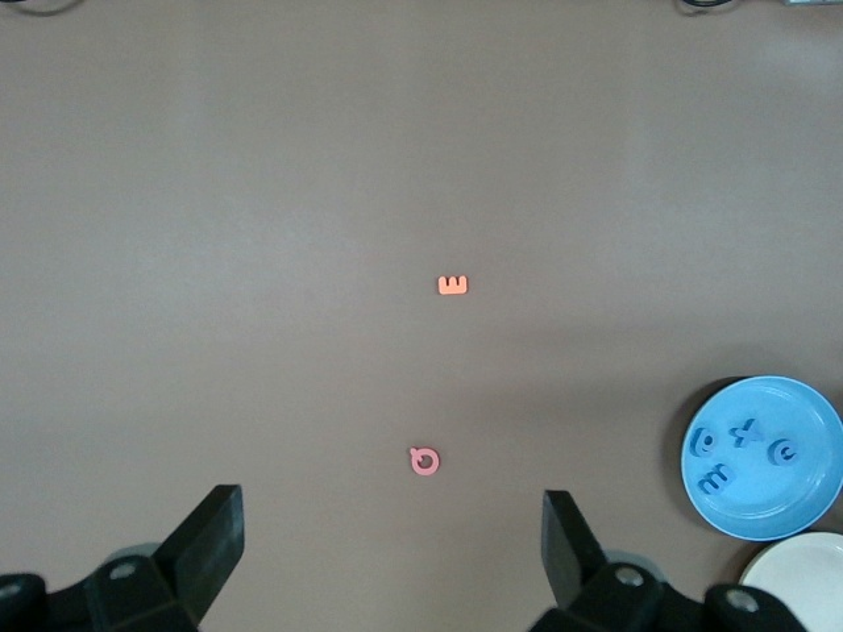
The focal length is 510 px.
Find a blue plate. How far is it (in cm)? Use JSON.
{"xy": [761, 447], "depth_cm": 61.6}
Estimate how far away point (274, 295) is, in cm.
60.1
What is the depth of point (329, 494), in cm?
61.7
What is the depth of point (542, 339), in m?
0.609
